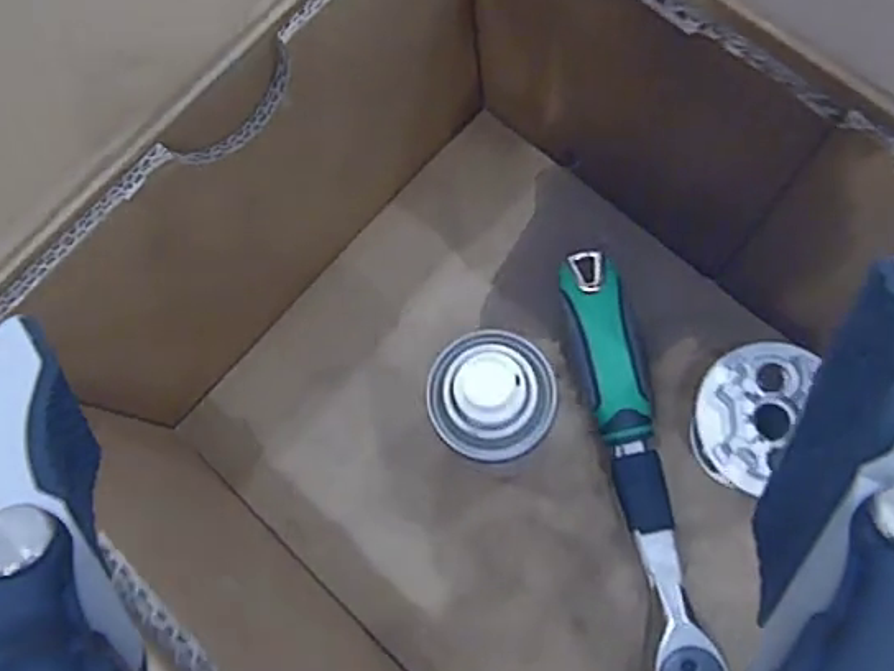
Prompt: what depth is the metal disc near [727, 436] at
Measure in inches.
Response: It's about 11.5 in away.

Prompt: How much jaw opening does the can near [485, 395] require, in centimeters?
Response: About 5.6 cm, judging by the image.

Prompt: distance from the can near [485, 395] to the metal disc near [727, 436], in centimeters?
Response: Around 9.6 cm.

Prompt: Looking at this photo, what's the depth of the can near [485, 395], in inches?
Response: Its depth is about 12.8 in.

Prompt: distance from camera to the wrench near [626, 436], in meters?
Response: That's 0.326 m.

